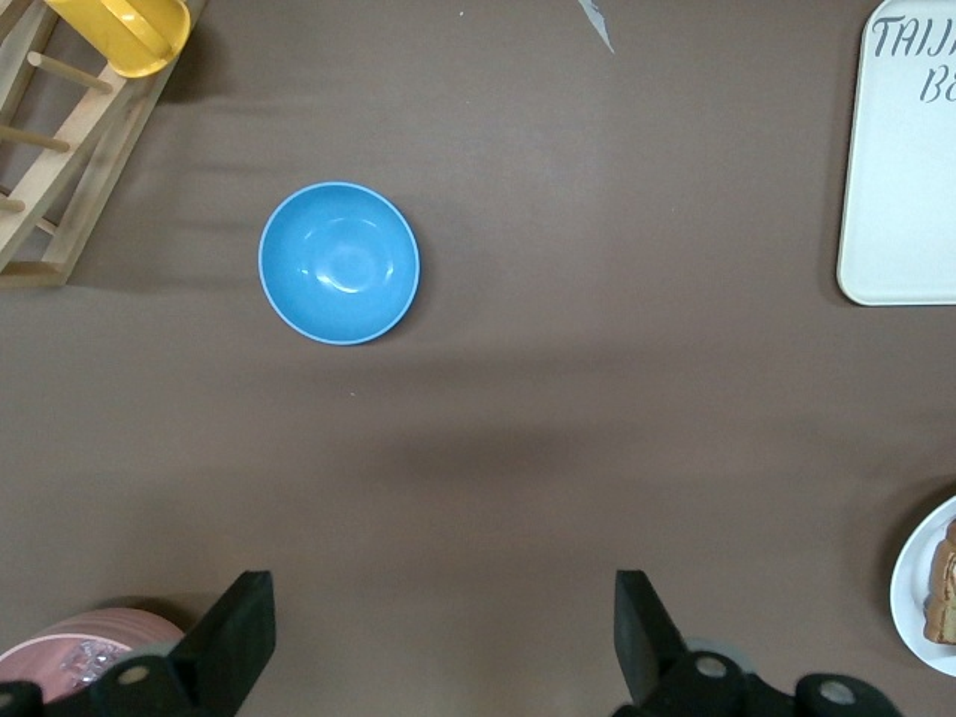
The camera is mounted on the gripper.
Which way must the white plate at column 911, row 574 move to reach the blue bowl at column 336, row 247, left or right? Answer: left
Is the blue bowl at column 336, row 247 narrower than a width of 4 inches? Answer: No
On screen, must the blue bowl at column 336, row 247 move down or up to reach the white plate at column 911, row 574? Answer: down
